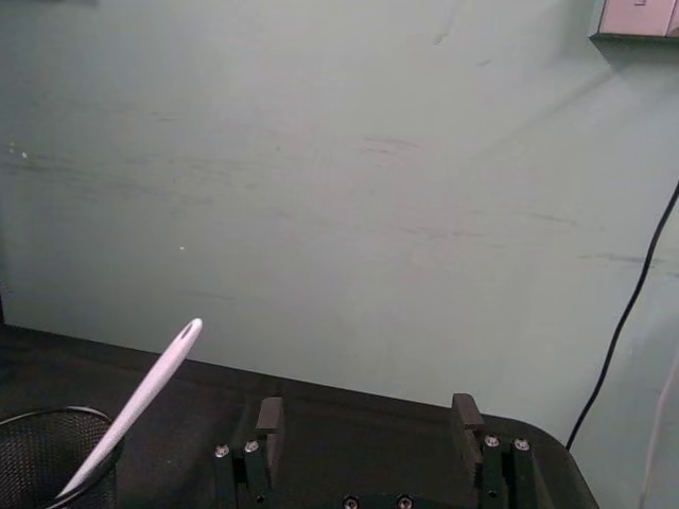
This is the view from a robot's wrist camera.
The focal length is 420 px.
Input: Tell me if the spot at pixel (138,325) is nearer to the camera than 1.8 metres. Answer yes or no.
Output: Yes.
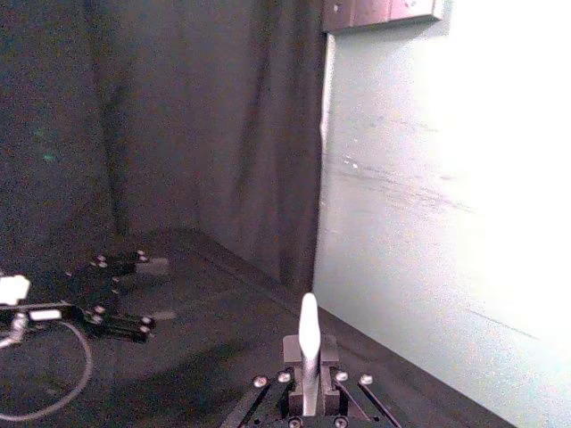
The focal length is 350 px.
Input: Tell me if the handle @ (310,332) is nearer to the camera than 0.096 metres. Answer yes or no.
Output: No.
